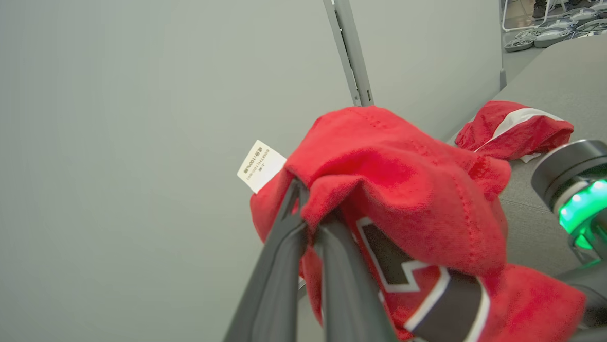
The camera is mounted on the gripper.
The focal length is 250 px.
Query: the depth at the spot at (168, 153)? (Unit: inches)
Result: about 22.0 in
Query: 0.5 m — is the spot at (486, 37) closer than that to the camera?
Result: no
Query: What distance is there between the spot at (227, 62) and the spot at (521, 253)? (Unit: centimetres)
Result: about 73.0 cm
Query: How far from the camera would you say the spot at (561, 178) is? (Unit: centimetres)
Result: about 14.0 cm
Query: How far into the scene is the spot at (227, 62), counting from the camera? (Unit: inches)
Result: about 23.3 in
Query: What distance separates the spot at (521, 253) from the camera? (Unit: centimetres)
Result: about 45.0 cm
